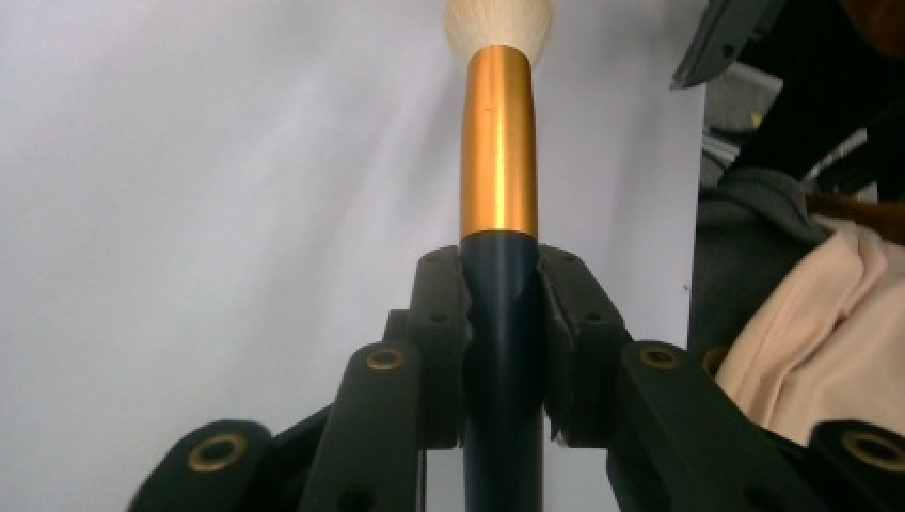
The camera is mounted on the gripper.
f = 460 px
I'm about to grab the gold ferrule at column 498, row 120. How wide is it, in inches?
About 0.6 in across.
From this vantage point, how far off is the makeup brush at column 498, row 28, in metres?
Maybe 0.098 m.
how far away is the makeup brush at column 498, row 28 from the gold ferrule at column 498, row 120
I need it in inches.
approx 0.9 in
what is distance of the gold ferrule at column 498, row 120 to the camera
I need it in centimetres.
Close to 9.1 cm.
